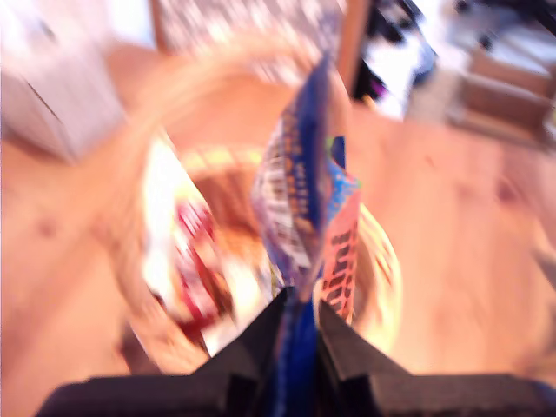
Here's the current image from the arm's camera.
Give me the depth of the point at (95, 142). 498 millimeters
Give me the depth of the point at (379, 362). 83 millimeters
Give me the depth of the point at (428, 338). 365 millimeters
Give me the depth of the point at (62, 102). 433 millimeters
Give me the depth of the point at (31, 20). 412 millimeters
Give me the depth of the point at (59, 119). 439 millimeters
What's the camera's distance to the point at (36, 208)? 441 millimeters
